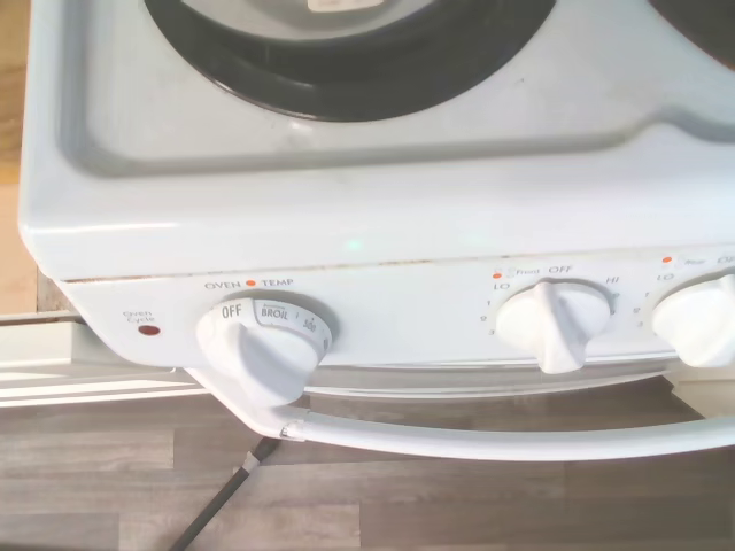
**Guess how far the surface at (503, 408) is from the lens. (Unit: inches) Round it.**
approximately 46 inches

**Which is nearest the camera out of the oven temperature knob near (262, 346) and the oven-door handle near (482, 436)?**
the oven temperature knob

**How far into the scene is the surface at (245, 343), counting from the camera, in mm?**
approximately 287 millimeters

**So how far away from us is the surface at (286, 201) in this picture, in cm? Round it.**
approximately 26 centimeters

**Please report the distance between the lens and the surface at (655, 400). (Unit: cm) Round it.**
approximately 118 centimeters

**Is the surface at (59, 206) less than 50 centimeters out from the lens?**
yes

